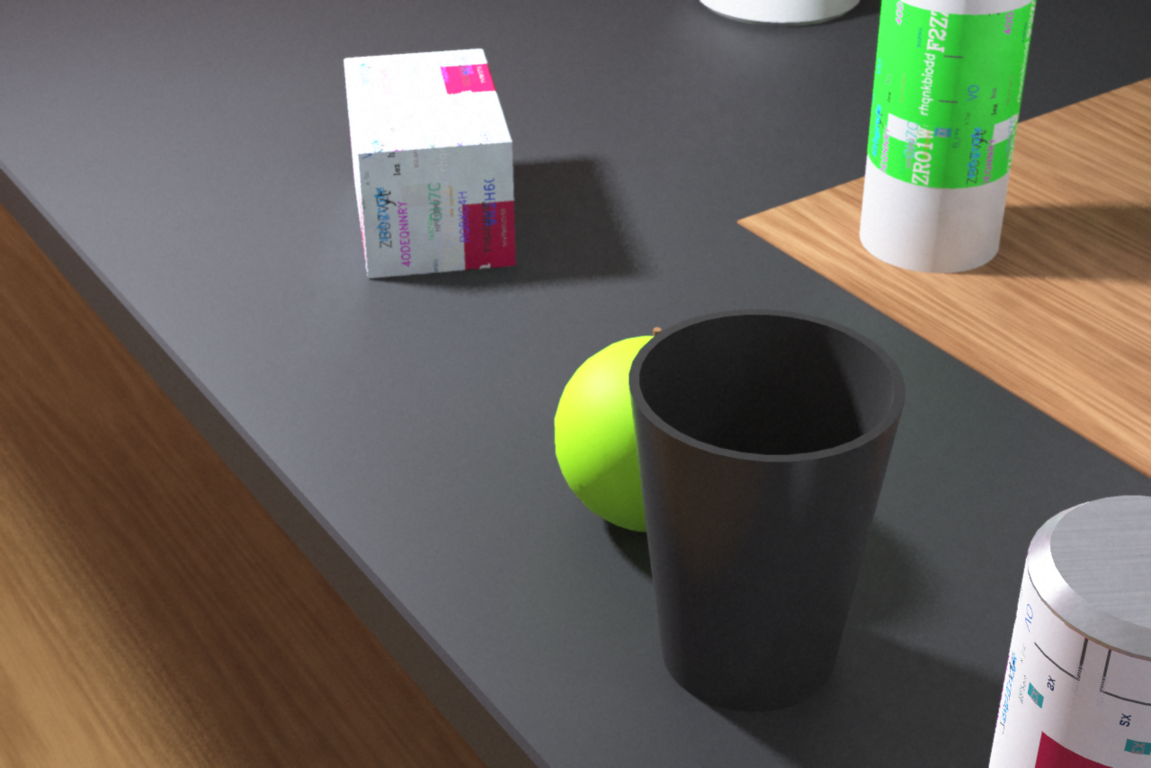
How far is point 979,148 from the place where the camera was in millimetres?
695

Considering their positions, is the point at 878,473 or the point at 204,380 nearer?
the point at 878,473

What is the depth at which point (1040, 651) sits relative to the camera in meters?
0.36

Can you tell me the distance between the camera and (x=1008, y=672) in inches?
15.00

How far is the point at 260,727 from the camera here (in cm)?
136.3

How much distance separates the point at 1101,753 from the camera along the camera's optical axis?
0.36 meters

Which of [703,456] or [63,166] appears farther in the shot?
[63,166]

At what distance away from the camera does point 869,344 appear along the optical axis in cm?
49.2

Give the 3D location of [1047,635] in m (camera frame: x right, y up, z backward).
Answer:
(0.098, -0.052, -0.356)

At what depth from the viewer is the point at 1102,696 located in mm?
350

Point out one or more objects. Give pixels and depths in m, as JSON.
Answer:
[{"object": "cup", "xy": [759, 518], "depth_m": 0.458}]

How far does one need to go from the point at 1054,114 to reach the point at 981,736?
17.50 inches

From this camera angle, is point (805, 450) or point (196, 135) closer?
point (805, 450)

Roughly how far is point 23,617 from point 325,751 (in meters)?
0.32

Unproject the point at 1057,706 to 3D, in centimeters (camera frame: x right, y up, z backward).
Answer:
(10.1, -6.8, -36.0)

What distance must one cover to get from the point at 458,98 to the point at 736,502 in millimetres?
332

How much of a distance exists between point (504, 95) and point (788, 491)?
475mm

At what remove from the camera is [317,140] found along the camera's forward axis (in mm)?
839
